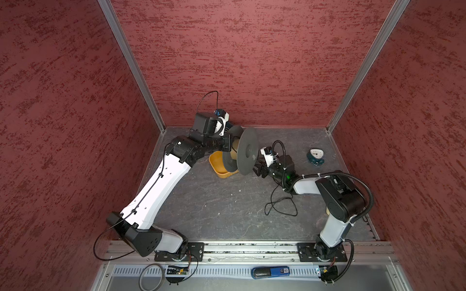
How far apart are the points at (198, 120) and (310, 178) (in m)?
0.437
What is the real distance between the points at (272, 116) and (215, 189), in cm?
61.0
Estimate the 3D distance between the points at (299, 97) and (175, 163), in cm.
88.9
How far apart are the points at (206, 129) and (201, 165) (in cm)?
57.7
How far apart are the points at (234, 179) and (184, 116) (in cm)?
57.2
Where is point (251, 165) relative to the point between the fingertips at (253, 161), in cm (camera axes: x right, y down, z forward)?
-1.5, 2.1, -3.0
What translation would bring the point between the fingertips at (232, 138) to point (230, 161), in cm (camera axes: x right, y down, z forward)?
-0.8, 9.2, 0.6
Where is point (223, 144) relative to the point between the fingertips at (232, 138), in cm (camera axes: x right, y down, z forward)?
-2.7, 2.4, -9.5
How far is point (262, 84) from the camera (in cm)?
99.9
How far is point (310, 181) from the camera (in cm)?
61.5
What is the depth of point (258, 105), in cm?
113.0
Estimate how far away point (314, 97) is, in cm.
106.9
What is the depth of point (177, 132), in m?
1.218
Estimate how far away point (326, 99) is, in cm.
108.6
